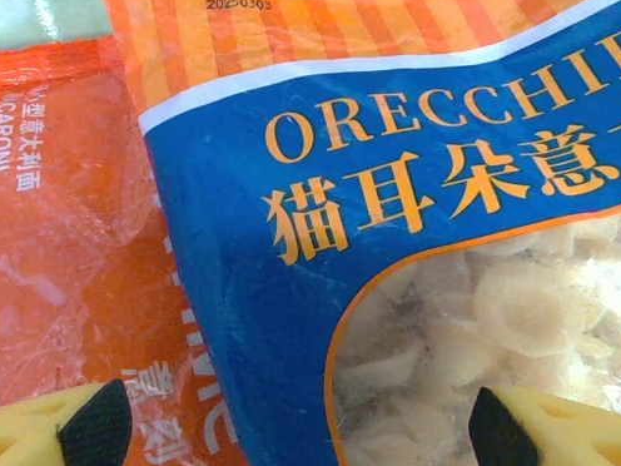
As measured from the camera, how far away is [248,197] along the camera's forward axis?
100 millimetres

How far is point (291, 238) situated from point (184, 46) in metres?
0.05

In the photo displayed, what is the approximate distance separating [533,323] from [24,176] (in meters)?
0.13

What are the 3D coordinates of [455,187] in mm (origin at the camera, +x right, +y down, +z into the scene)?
(28, -9, 98)

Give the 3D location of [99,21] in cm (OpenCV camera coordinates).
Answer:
(-8.4, -8.4, 19.2)

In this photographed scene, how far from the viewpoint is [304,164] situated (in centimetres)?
10.2

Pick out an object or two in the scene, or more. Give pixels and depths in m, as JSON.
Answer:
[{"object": "orange bag", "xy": [9, 238], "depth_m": 0.121}, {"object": "blue-and-orange bag", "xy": [423, 174], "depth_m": 0.099}]

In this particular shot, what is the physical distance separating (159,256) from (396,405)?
0.07 m

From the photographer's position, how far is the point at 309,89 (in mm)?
106

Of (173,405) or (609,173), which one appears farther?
(173,405)

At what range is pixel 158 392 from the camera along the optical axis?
119 millimetres

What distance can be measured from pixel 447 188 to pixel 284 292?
3.8cm

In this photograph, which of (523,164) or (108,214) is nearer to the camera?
(523,164)

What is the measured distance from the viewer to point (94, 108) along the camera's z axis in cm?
14.0

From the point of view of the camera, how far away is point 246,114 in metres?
0.10

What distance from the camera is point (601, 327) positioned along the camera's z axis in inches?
4.22

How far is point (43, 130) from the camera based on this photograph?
13.6 centimetres
